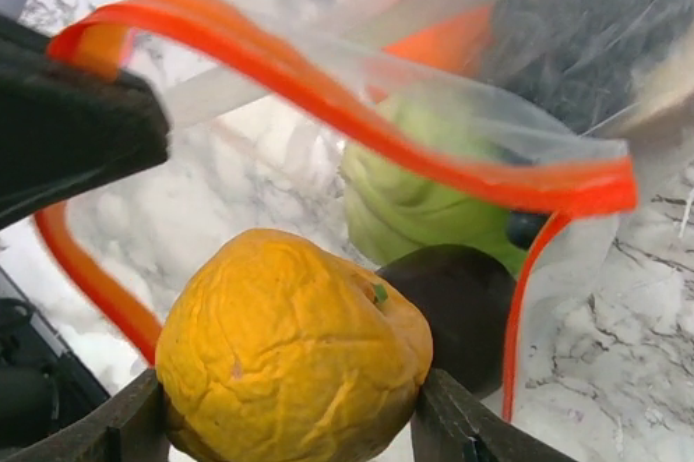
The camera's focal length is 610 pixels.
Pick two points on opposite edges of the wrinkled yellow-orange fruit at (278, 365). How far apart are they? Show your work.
Real span ≈ 5.3 cm
Endpoints: (170, 313), (402, 426)
Span in pixels = sqrt((402 - 170)^2 + (426 - 313)^2) = 258 px
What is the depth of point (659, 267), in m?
0.276
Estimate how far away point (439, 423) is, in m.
0.109
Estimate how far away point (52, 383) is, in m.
0.458
